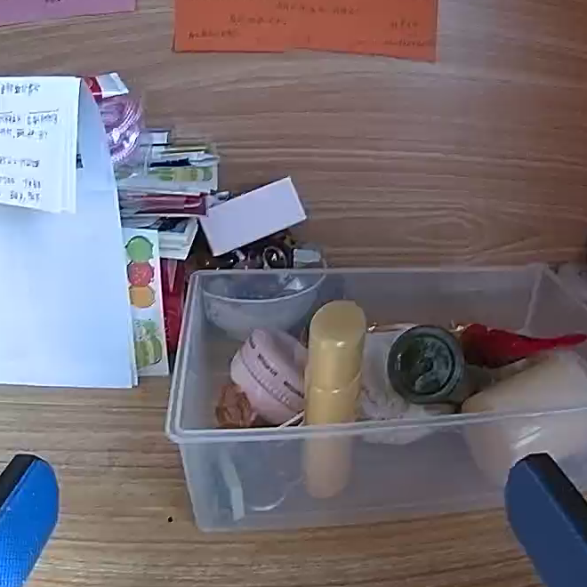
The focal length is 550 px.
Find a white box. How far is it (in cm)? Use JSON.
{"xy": [252, 215], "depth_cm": 38.1}
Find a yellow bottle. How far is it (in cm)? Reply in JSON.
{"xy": [334, 398], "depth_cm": 24.3}
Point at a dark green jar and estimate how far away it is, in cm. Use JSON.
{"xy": [426, 364], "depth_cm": 26.8}
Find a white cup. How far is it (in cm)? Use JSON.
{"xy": [537, 411], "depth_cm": 23.4}
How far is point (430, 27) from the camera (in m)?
0.389
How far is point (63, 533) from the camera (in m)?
0.252
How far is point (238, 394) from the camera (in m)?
0.312
